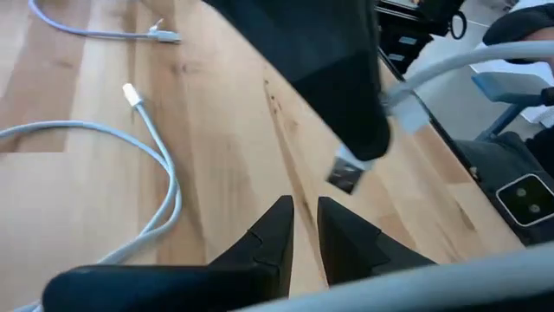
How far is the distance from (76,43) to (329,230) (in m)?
0.301

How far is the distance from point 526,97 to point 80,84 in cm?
88.4

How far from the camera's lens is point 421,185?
0.295 metres

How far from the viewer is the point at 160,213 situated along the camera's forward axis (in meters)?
0.189

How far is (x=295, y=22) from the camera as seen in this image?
3.36 inches

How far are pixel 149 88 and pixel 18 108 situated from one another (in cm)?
9.3

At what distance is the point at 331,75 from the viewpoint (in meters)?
0.091

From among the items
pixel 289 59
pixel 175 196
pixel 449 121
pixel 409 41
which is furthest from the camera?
pixel 449 121

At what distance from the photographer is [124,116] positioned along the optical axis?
9.00 inches

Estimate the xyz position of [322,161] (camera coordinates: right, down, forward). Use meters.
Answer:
(0.042, 0.003, 0.269)

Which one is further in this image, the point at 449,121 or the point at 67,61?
the point at 449,121

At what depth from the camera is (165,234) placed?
0.182 m

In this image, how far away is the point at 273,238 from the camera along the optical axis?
2.69 inches

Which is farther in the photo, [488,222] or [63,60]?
[488,222]

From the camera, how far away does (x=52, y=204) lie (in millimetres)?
171

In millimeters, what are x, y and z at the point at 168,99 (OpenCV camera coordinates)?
(-101, -54, 256)

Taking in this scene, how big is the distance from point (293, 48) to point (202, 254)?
0.476 ft
